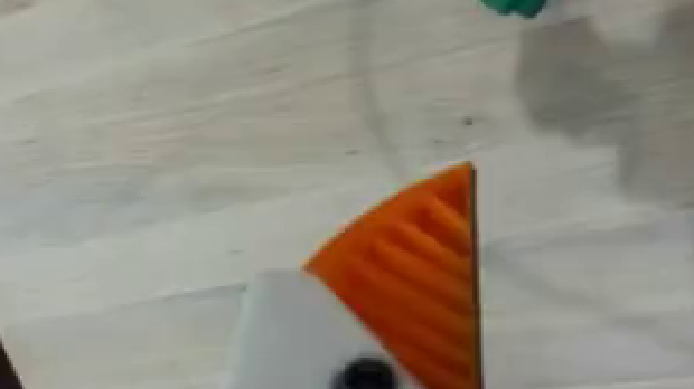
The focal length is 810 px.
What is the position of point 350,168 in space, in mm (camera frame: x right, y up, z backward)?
(3, 13, -431)

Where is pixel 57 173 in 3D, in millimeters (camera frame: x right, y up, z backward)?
(-168, 12, -512)

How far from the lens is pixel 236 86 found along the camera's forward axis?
449 mm

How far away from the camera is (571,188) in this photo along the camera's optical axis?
38.4 centimetres

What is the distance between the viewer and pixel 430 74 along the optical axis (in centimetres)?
40.4

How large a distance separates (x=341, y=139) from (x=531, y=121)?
101 mm

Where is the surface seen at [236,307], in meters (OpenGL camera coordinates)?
(-0.061, -0.064, -0.473)

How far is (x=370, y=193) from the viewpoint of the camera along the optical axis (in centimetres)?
42.9

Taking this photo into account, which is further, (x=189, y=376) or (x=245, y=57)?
(x=189, y=376)

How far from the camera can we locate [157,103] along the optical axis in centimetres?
47.2

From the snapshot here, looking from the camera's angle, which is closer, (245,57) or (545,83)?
(545,83)

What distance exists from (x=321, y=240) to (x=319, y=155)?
4.7 centimetres

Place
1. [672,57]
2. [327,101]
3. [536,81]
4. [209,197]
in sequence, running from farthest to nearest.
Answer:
[209,197] → [327,101] → [536,81] → [672,57]

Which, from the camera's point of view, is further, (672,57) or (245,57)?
(245,57)

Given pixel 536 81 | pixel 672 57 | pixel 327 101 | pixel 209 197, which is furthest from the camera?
pixel 209 197

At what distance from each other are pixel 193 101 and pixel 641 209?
24.5 centimetres

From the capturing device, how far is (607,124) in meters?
0.372

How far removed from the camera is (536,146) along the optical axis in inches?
15.27

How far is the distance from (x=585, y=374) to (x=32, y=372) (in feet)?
1.164

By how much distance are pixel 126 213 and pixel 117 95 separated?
6.9 cm

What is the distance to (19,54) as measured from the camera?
1.654 feet

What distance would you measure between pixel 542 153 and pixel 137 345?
0.275 m

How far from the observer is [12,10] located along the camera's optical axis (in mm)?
499
